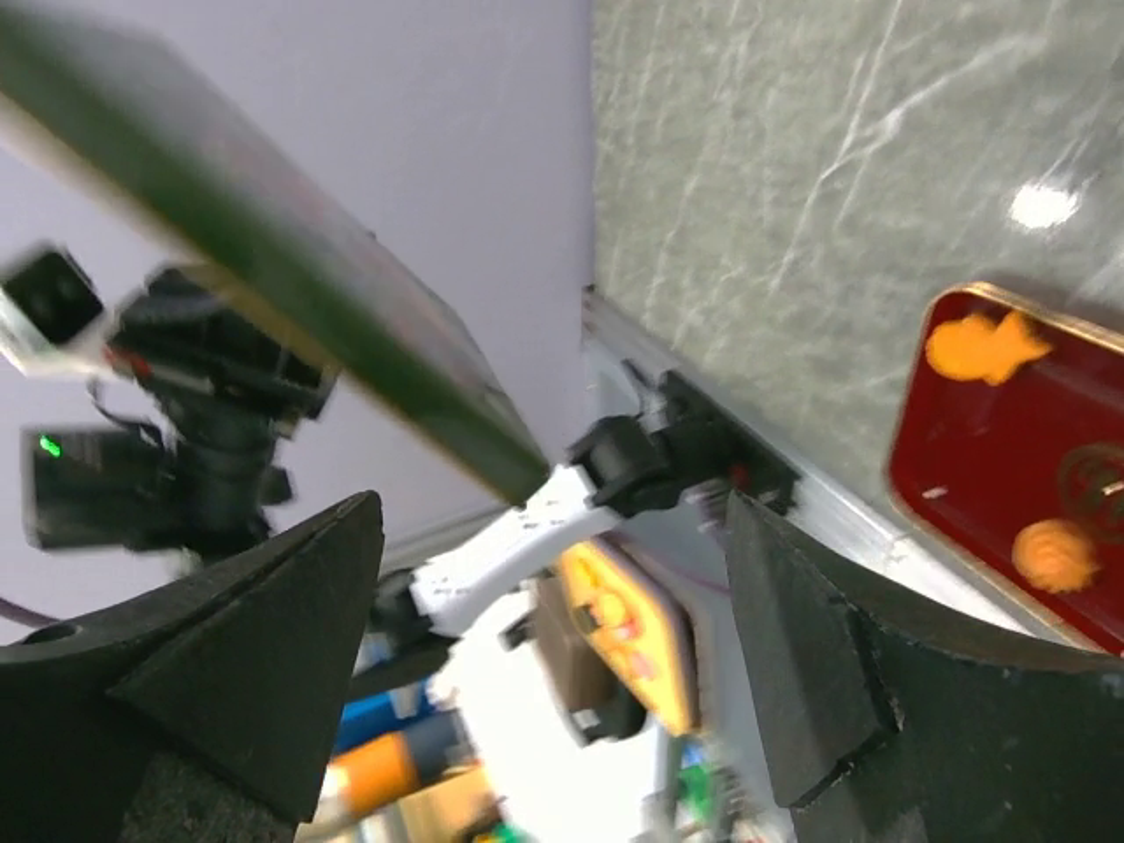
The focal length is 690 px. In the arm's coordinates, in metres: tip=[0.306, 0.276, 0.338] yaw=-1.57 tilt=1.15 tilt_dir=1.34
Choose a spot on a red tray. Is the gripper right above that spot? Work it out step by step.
Red tray: pixel (1005, 448)
Spot straight below the gripper: right of the image
Offset right in the image ≈ -0.075 m
Offset up in the image ≈ -0.158 m
Image right, in the arm's axes = (cos(yaw), sin(yaw)) = (cos(-1.57), sin(-1.57)) = (0.001, -1.000)
Image up, in the arm's axes = (-sin(yaw), cos(yaw)) = (1.000, 0.001)
Move = offset right * image right + offset up * image up = -0.075 * (0.001, -1.000) + (-0.158) * (1.000, 0.001) = (-0.158, 0.075) m
Goal = tip + move = (0.306, 0.276) + (-0.158, 0.075) = (0.148, 0.351) m
Distance to move = sqrt((-0.158)^2 + 0.075^2) = 0.175 m
Lined up (within 0.02 m)? 0.175 >= 0.02, so no
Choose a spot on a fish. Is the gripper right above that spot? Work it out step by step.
Fish: pixel (966, 350)
Spot straight below the gripper: right of the image
Offset right in the image ≈ -0.110 m
Offset up in the image ≈ -0.107 m
Image right, in the arm's axes = (cos(yaw), sin(yaw)) = (cos(-1.57), sin(-1.57)) = (0.001, -1.000)
Image up, in the arm's axes = (-sin(yaw), cos(yaw)) = (1.000, 0.001)
Move = offset right * image right + offset up * image up = -0.110 * (0.001, -1.000) + (-0.107) * (1.000, 0.001) = (-0.107, 0.110) m
Goal = tip + move = (0.306, 0.276) + (-0.107, 0.110) = (0.199, 0.386) m
Distance to move = sqrt((-0.107)^2 + 0.110^2) = 0.153 m
Lined up (within 0.02 m)? 0.153 >= 0.02, so no
